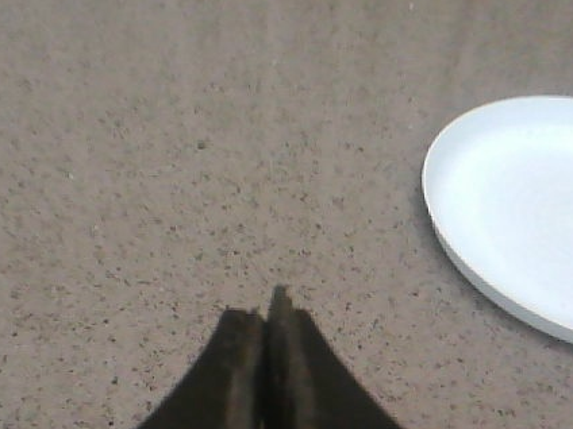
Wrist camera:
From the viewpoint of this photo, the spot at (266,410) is 11.0 cm away.
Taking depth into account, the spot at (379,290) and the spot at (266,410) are 22.4 cm apart.
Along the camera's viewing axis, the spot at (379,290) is 32.8 cm out.
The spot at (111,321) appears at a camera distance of 30.8 cm.
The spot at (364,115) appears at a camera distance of 43.3 cm.
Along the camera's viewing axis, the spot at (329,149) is 40.6 cm out.
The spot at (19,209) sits 35.7 cm from the camera.
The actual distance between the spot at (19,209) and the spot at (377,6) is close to 33.2 cm.
